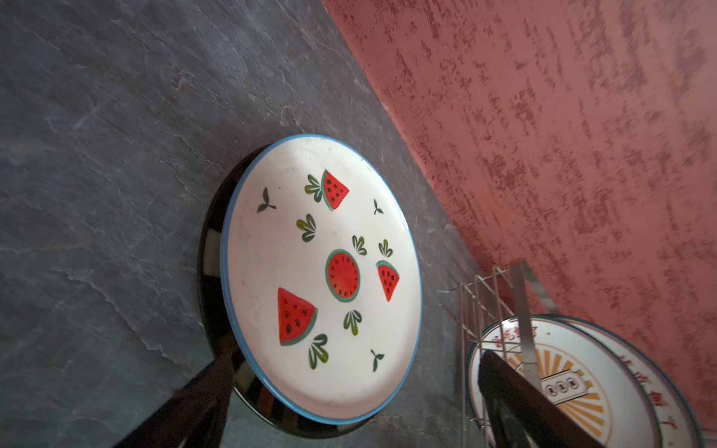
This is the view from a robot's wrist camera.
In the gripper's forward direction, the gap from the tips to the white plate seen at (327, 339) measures 6.6 centimetres.
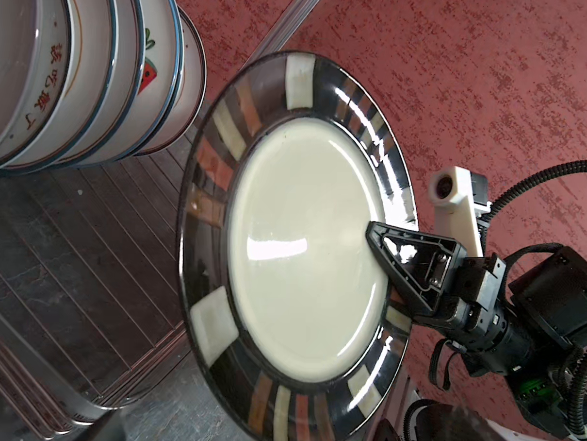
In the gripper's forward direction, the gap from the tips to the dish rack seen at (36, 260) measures 18.8 centimetres.
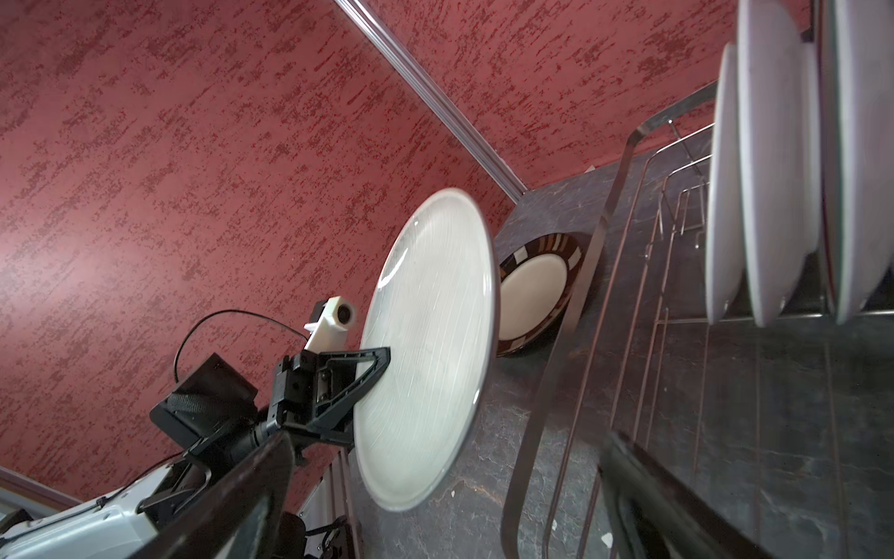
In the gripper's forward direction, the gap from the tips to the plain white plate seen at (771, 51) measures 10.6 centimetres.
